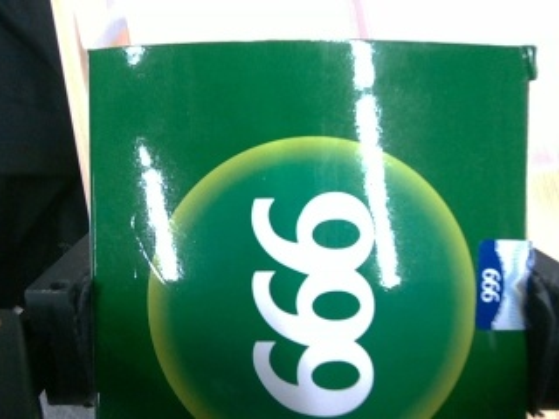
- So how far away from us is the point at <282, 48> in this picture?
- Approximately 6.2 cm
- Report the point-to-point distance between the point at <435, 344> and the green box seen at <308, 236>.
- Approximately 3.0 cm
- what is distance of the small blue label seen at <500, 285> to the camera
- Approximately 6.9 cm
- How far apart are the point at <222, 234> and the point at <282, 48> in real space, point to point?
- Approximately 3.2 cm
